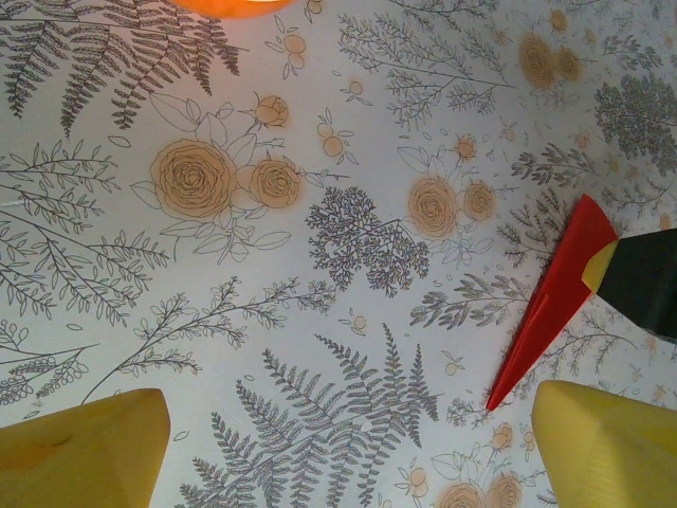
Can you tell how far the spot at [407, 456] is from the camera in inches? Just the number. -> 9.5
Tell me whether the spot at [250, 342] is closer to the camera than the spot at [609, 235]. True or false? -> true
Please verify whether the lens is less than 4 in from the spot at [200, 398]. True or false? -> false
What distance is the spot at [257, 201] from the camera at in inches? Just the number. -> 8.5
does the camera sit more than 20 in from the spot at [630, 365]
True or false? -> false
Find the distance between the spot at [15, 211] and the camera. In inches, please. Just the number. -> 6.6
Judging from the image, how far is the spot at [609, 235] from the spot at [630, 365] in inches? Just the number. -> 4.5
